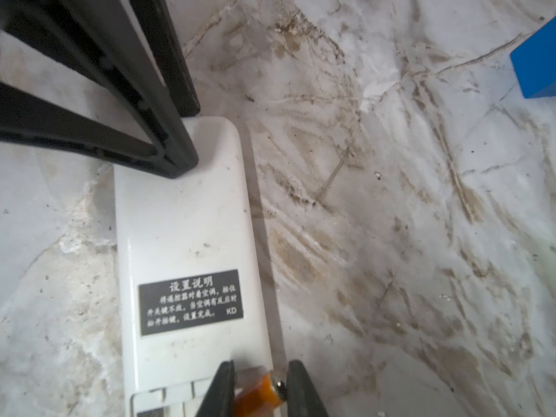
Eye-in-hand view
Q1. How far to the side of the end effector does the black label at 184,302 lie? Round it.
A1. left: 0.03 metres

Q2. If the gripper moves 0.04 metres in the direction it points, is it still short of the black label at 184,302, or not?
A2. no

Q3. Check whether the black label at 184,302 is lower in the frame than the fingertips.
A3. no

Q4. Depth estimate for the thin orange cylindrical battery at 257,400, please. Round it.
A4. 0.09 metres

